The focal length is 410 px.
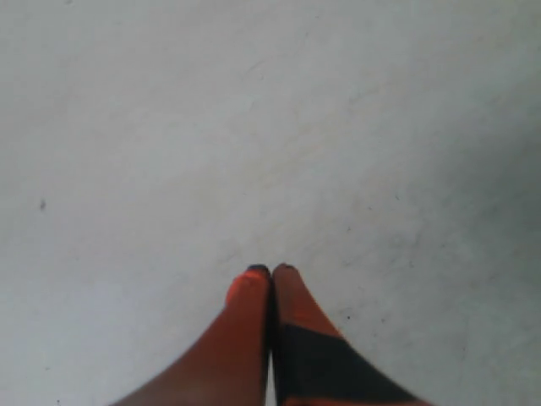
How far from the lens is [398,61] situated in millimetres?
258

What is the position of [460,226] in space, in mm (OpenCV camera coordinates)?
(106, 23, 232)

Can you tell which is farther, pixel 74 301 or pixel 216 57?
pixel 216 57

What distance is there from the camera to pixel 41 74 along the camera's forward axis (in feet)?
0.923

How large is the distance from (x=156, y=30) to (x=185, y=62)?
32mm

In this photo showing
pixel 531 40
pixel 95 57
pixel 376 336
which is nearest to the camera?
pixel 376 336

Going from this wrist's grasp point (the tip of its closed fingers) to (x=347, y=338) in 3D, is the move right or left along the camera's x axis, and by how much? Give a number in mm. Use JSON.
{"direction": "right", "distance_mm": 41}

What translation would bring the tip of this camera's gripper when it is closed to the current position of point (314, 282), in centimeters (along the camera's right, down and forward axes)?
(2.4, 2.4, 11.5)

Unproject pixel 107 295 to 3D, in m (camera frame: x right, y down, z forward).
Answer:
(-0.094, 0.065, 0.244)

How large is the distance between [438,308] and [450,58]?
0.481 feet

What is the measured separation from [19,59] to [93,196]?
0.114m

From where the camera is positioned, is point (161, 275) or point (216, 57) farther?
point (216, 57)

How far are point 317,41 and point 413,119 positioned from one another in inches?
3.11

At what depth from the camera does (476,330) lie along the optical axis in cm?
22.1

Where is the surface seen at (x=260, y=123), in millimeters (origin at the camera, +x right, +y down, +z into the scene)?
(-5, -37, 259)

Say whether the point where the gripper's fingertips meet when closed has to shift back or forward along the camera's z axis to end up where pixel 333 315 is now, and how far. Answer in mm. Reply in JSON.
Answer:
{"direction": "forward", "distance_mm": 110}

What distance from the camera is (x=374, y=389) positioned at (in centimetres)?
6.4

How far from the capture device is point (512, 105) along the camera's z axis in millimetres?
244

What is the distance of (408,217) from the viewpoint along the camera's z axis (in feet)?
0.775

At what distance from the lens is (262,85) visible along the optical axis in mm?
265

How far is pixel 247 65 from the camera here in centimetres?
26.9

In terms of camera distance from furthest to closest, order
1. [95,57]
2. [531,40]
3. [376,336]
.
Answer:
[95,57] > [531,40] > [376,336]

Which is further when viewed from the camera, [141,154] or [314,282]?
[141,154]

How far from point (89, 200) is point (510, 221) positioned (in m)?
0.245

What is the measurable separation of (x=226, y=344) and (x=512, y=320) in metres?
0.202

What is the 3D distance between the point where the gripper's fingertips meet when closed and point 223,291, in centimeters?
12.6

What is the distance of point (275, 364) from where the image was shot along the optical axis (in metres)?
0.096
